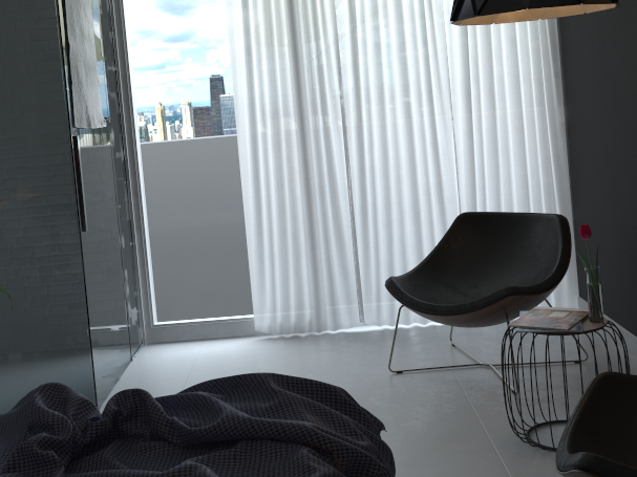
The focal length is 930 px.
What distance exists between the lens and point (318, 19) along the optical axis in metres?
5.16

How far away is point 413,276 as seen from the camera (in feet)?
15.3

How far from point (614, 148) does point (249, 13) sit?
2.09 meters

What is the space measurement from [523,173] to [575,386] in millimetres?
1480

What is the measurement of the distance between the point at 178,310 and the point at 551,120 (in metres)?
2.41

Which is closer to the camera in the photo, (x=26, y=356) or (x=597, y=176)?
(x=26, y=356)

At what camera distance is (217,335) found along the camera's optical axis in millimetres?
5470

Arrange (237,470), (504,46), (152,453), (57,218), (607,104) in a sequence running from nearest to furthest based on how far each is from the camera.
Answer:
1. (237,470)
2. (152,453)
3. (57,218)
4. (607,104)
5. (504,46)

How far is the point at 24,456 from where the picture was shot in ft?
7.04

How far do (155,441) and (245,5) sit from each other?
3.35 m

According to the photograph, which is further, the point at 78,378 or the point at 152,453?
the point at 78,378

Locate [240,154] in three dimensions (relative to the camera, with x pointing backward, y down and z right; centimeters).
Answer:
(-524, -48, -44)

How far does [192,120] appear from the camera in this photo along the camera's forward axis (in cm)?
534

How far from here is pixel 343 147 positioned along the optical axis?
5.25m

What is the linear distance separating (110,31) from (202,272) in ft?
4.90

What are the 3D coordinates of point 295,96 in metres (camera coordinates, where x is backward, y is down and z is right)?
(-5.21, -0.80, -0.13)

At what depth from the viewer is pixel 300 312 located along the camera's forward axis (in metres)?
5.36

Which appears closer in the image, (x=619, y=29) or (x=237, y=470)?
(x=237, y=470)

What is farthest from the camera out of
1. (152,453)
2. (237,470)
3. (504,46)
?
(504,46)

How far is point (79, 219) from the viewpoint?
164 inches

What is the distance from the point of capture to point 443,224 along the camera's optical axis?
208 inches

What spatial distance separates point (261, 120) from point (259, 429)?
10.9ft

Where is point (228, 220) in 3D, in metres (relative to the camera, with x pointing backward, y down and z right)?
(-5.43, -0.11, -0.53)
